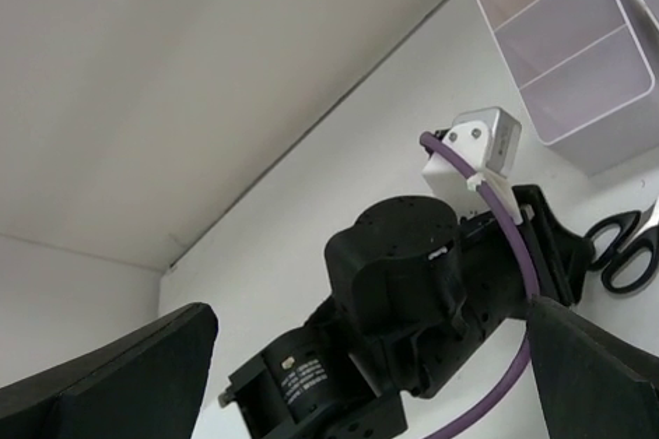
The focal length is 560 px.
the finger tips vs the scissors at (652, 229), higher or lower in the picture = lower
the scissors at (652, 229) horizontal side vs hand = right
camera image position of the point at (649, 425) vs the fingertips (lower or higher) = lower
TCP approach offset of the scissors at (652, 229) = 19.5 cm
